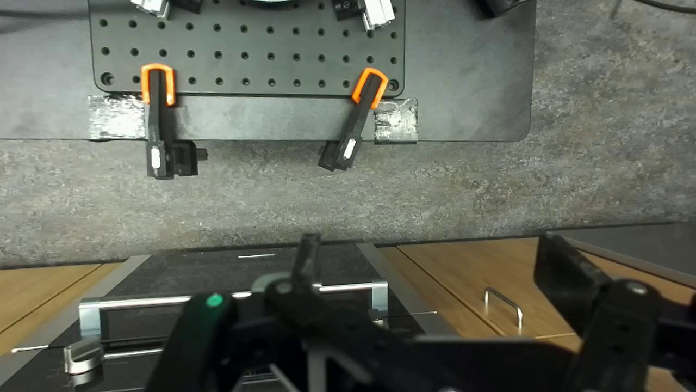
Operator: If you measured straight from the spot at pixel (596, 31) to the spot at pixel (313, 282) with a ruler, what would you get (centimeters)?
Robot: The distance is about 150.2 cm.
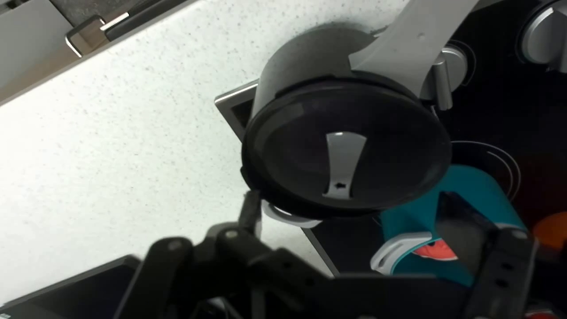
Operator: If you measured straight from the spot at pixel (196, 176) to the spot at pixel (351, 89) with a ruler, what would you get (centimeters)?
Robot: The distance is about 22.6 cm.
